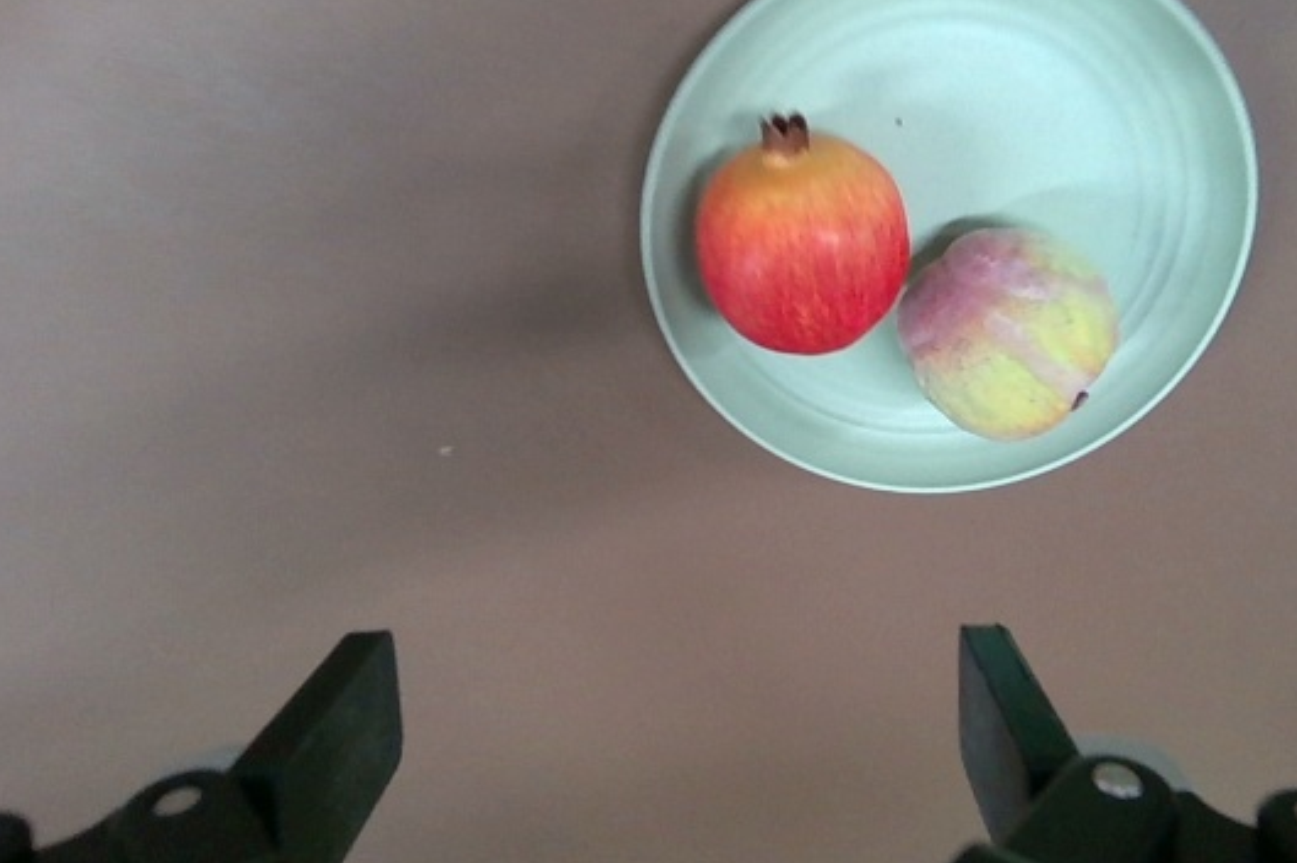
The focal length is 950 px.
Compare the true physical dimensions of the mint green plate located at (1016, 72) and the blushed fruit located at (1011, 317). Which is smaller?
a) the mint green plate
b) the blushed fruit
b
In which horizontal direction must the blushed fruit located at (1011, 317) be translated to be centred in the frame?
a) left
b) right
a
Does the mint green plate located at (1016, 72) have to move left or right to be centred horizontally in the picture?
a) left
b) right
a
